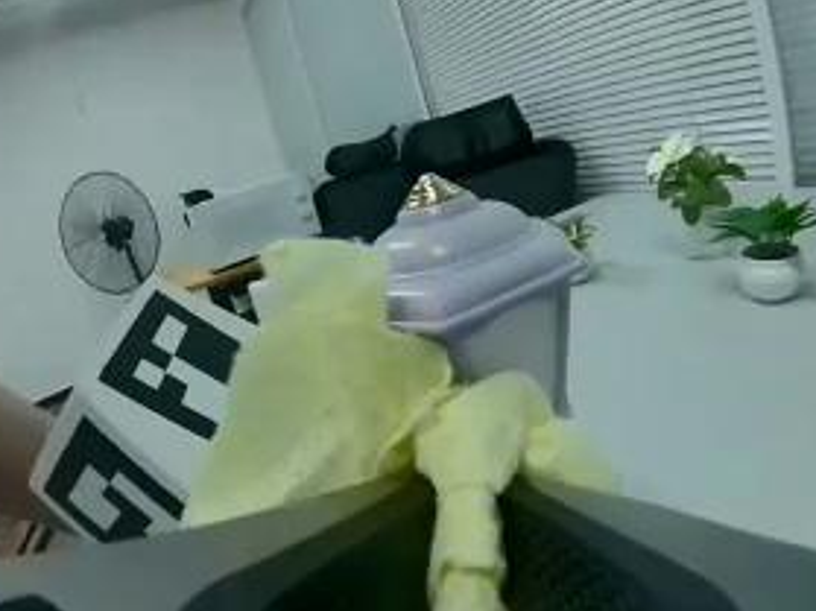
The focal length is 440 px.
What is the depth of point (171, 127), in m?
2.910
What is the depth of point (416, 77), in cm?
154.1
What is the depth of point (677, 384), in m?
0.305
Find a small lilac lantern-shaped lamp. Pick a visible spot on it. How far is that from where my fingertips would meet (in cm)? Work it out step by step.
Where the fingertips would meet: pixel (437, 465), depth ≈ 10.7 cm
Small lilac lantern-shaped lamp: pixel (481, 276), depth ≈ 11.0 cm
Ahead = object depth - fingertip depth = 11.0 - 10.7 = 0.3 cm
Right of the fingertips ≈ 1.1 cm
Down from the fingertips ≈ -4.9 cm
Straight-line distance = √(ahead² + right² + down²) = √(0.3² + 1.1² + (-4.9)²) = 5.0 cm
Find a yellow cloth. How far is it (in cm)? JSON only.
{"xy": [337, 401], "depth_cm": 10.4}
